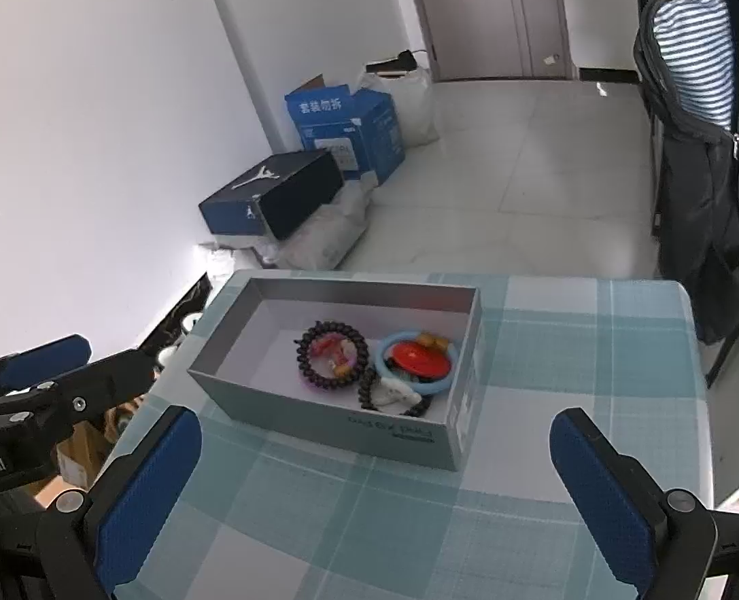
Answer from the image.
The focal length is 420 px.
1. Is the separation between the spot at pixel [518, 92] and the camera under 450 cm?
yes
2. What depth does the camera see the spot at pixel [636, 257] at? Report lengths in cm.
86.5 cm
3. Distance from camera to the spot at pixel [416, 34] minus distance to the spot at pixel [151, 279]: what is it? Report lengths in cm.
105.5 cm
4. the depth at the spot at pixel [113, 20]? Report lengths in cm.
73.2 cm
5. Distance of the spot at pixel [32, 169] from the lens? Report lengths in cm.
68.0 cm
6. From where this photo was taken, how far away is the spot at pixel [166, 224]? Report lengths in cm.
103.1 cm
